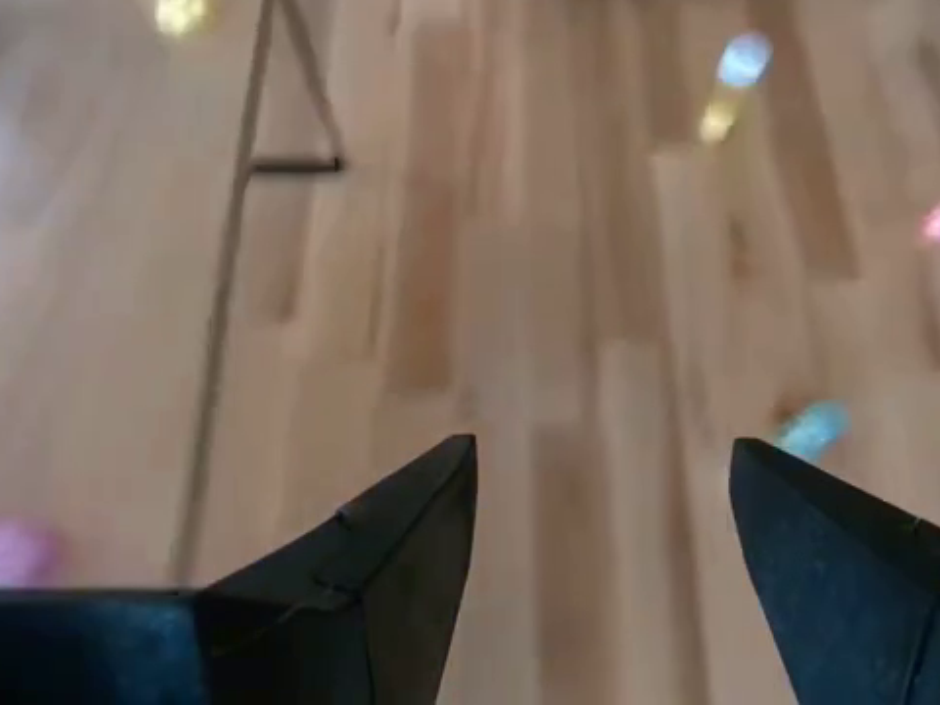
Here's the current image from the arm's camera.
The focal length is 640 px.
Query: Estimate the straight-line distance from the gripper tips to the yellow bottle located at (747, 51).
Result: 14.5 in
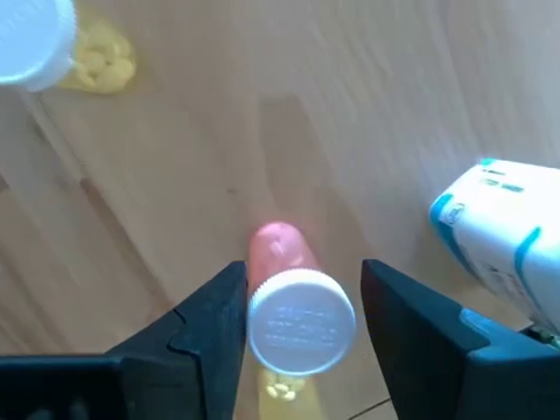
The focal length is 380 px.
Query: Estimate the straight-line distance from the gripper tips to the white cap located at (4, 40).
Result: 3.5 in
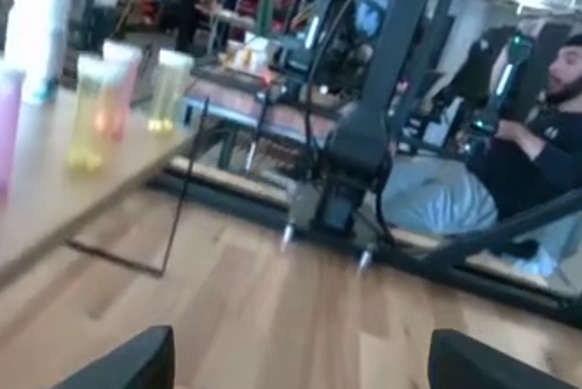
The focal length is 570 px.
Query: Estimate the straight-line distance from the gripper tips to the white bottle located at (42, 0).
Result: 16.2 in
